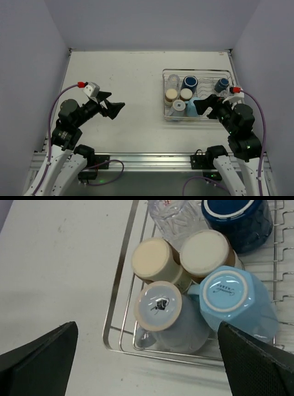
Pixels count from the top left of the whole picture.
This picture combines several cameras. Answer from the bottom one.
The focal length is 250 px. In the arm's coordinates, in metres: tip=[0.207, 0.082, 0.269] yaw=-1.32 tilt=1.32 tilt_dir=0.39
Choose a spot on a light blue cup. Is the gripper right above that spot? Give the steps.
Light blue cup: at (233, 297)
Going straight down, the gripper lands at: (235, 361)
Gap right in the image ~ 0.031 m
Gap up in the image ~ 0.047 m
Image right, in the arm's axes = (cos(yaw), sin(yaw)) = (cos(-1.32), sin(-1.32)) = (0.248, -0.969)
Image up, in the arm's axes = (-sin(yaw), cos(yaw)) = (0.969, 0.248)
Move = gap right * image right + gap up * image up = 0.031 * (0.248, -0.969) + 0.047 * (0.969, 0.248) = (0.053, -0.018) m
Goal = tip + move = (0.207, 0.082) + (0.053, -0.018) = (0.260, 0.064) m
Distance to move = sqrt(0.053**2 + (-0.018)**2) = 0.056 m
Lined up (within 0.02 m)? 0.056 >= 0.02, so no
